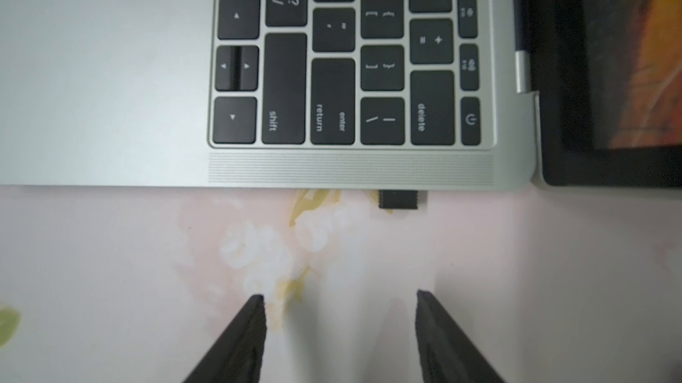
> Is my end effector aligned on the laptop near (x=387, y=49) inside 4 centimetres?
no
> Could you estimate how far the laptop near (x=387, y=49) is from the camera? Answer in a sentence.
Its depth is about 10.6 centimetres.
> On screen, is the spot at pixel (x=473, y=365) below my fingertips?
Yes.
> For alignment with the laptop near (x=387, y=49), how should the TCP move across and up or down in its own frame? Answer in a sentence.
You'd move 1.8 centimetres right and 7.3 centimetres up.
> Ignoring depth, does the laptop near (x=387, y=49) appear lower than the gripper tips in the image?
No.
